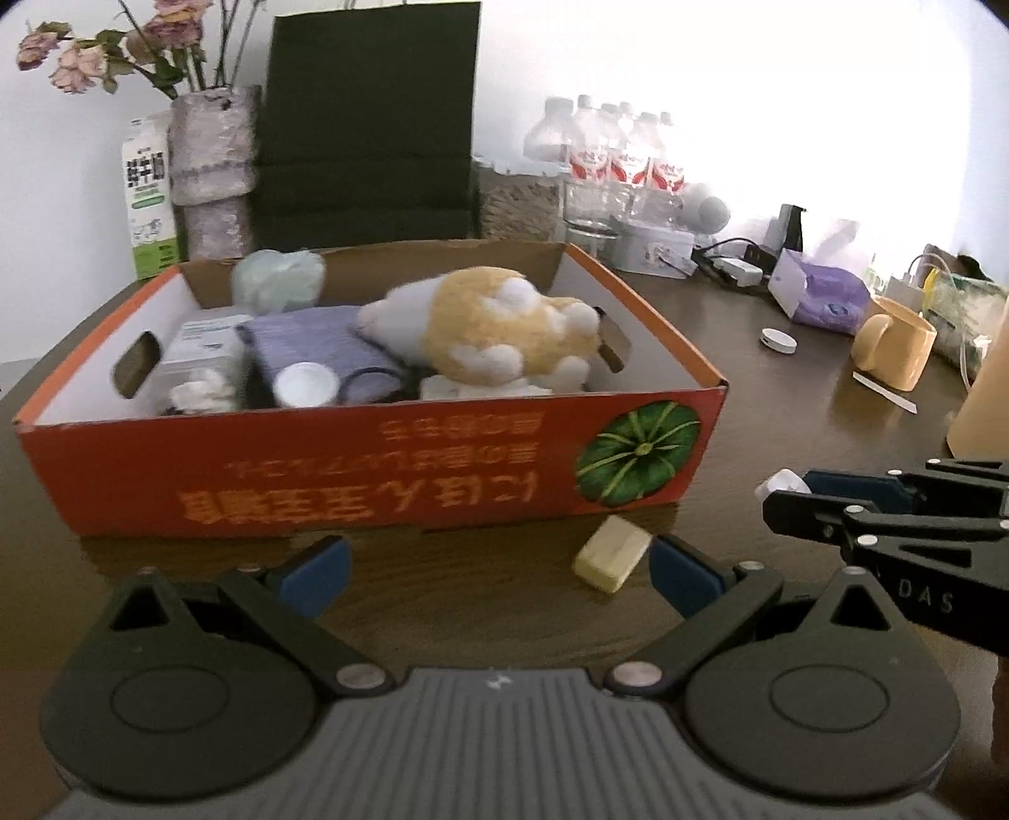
What does the yellow-and-white plush toy measure across? (Unit: millimeters) 58 millimeters.
Report the depth value at the small tan wooden block. (Unit: millimeters) 192 millimeters.
Can u tell how long the yellow-and-white plush toy is
(Unit: millimeters) 139 millimeters.
